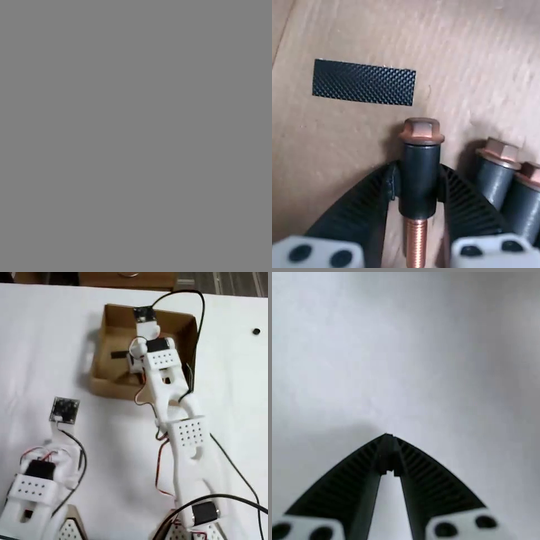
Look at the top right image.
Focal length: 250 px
the black cylindrical sleeve @ (x=418, y=187) camera distance - 5 in
